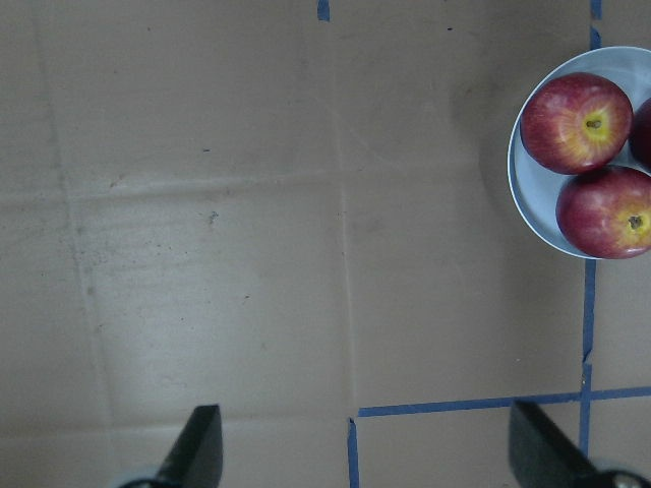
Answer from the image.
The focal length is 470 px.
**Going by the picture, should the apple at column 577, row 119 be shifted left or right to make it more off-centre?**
Right.

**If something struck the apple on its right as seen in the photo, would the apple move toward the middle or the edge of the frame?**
The middle.

